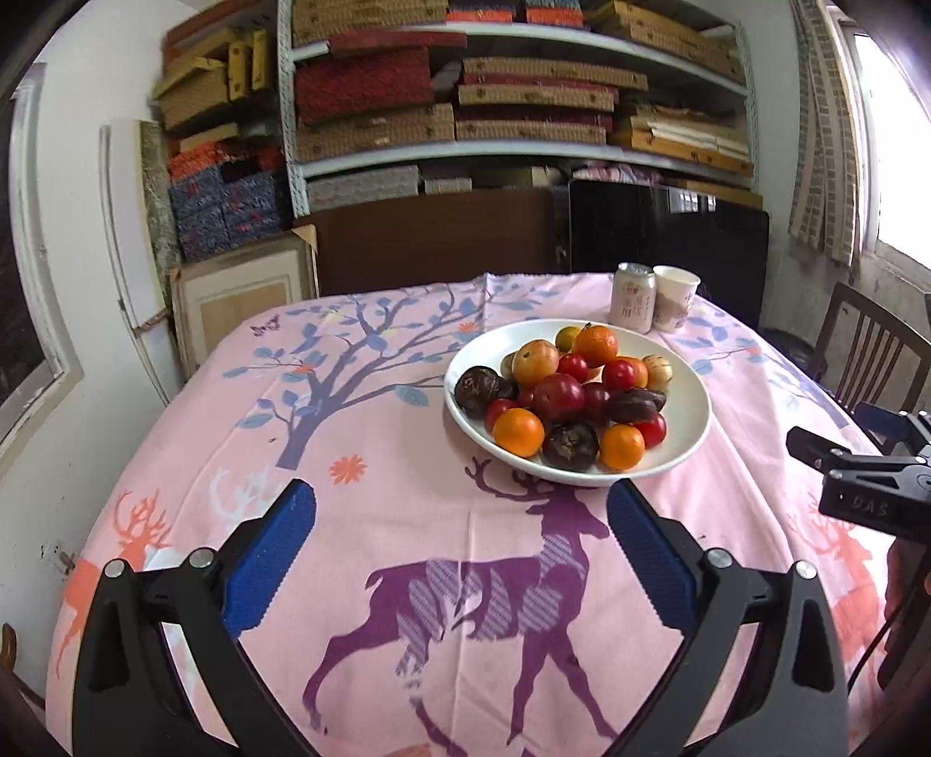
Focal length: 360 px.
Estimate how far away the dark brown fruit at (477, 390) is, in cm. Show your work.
Actual span ≈ 3.4 cm
Edges: (460, 378), (492, 400)
Apparent span = √((492 − 460)² + (400 − 378)²) = 39 px
Distance from the camera = focal length × actual span ÷ apparent span = 360 × 3.4 ÷ 39 = 31.4 cm
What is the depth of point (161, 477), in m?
0.262
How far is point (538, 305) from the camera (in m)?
0.548
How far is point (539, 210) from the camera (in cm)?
109.6
